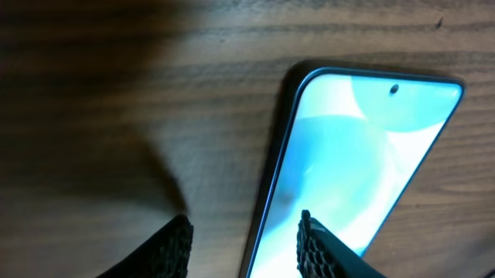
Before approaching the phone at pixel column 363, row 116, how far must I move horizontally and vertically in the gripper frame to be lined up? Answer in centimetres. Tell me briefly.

Shift 4.3 cm right and 4.0 cm up.

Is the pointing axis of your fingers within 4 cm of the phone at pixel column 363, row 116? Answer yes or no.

No.

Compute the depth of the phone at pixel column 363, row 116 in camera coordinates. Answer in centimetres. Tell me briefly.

It's about 9.0 cm away.

